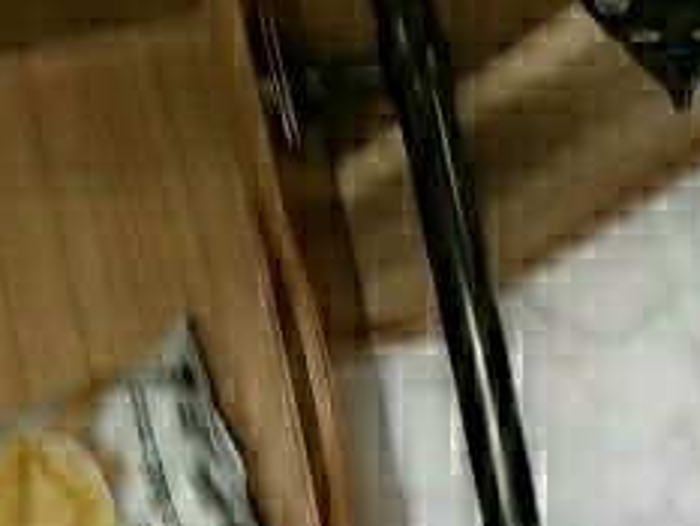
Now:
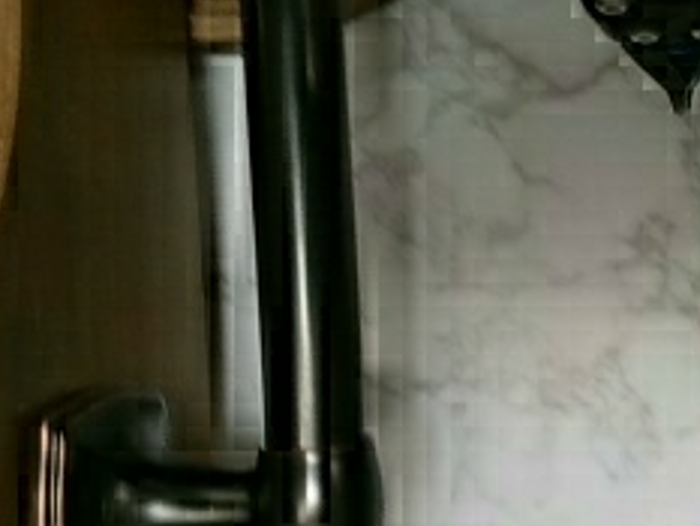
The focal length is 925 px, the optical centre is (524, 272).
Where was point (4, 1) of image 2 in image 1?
[322, 383]
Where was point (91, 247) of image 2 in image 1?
[370, 508]
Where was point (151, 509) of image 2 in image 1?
out of view
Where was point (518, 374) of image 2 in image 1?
[609, 523]
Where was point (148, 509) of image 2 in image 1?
out of view
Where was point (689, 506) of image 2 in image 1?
out of view
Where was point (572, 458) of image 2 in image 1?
out of view
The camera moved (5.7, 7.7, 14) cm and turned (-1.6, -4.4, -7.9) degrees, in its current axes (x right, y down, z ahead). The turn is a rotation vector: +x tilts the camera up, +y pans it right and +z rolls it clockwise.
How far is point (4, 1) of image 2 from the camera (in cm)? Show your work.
Same point in image 1: (322, 383)
Lens distortion: small
Without the rotation = (322, 383) rotated by (1.6, 4.4, 7.9) degrees = (384, 332)
Parallax in x = 384 - 4 = 380 px
Pixels from centre = 384 - 524 = -140 px
Depth = (focal length * move right - pixels from centre * move ahead) / parallax = (925 * 5.7 - (-140) * 14) / 380 = (5272.5 - (-1960)) / 380 = 7232.5 / 380 = 19.0 cm
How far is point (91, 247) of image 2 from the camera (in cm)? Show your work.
Same point in image 1: (370, 508)
Lens distortion: small
Without the rotation = (370, 508) rotated by (1.6, 4.4, 7.9) degrees = (414, 460)
Parallax in x = 414 - 91 = 323 px
Pixels from centre = 414 - 524 = -110 px
Depth = (focal length * move right - pixels from centre * move ahead) / parallax = (925 * 5.7 - (-110) * 14) / 323 = (5272.5 - (-1540)) / 323 = 6812.5 / 323 = 21.1 cm
